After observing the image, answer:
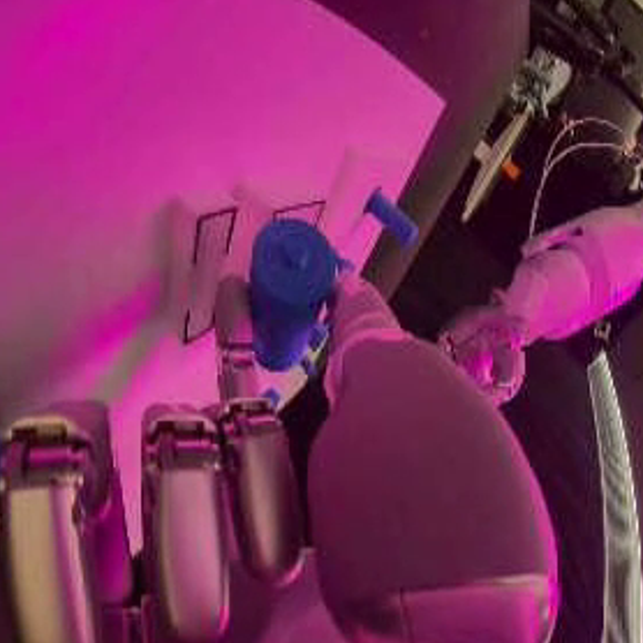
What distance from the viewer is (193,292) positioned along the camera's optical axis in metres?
0.121

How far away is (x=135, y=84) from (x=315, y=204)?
9.4 centimetres

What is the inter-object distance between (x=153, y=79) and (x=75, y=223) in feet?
0.132

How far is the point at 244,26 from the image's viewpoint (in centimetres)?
8.4

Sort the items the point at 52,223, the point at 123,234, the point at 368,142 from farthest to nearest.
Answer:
the point at 368,142 → the point at 123,234 → the point at 52,223

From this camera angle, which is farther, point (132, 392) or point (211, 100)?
point (132, 392)

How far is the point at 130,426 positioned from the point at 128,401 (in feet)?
0.068

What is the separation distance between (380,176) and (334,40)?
134 millimetres

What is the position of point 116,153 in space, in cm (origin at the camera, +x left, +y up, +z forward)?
(5.8, 4.1, 7.5)

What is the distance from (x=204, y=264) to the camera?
4.62 inches

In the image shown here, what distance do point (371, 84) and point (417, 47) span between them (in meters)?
0.055

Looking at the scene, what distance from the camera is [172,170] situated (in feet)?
0.311

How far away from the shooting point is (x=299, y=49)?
10.8cm

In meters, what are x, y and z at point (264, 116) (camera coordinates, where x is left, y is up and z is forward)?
(0.022, 0.066, 0.115)

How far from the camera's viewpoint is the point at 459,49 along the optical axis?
23.1 centimetres

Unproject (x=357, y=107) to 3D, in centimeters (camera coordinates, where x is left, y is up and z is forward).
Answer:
(-2.1, 9.8, 16.4)

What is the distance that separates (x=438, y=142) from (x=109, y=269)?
1.180 ft

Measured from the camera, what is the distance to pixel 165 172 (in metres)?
0.093

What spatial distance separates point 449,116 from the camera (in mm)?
317

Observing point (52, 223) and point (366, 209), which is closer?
point (52, 223)

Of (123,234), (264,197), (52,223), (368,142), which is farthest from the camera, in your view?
(368,142)

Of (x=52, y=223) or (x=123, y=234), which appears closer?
(x=52, y=223)

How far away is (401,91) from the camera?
7.60 inches
